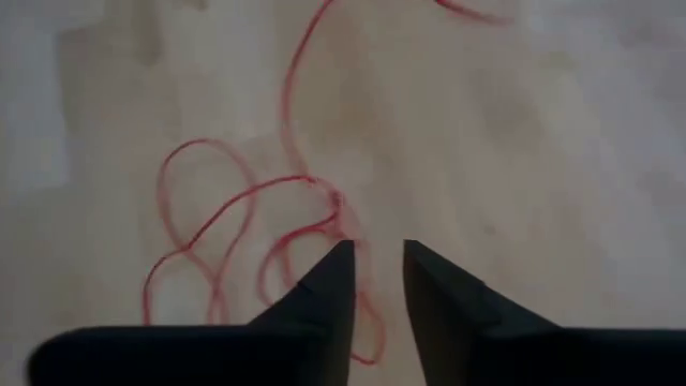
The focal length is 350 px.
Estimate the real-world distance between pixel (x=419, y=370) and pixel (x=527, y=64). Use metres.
About 0.240 m
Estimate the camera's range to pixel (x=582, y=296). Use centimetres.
About 22.6 cm
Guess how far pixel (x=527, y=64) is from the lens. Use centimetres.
About 27.3 cm
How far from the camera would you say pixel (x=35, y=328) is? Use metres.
About 0.224 m
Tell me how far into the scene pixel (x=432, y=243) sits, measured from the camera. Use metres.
About 0.236 m
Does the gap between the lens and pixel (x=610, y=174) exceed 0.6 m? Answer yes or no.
No
